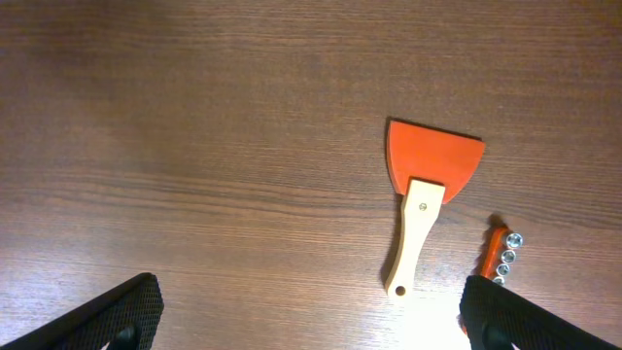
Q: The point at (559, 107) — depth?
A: 31.7 centimeters
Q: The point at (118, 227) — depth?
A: 34.3 centimeters
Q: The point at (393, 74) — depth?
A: 32.2 centimeters
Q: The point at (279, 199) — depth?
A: 33.4 centimeters
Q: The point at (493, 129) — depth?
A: 32.1 centimeters
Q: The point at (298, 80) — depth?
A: 32.6 centimeters
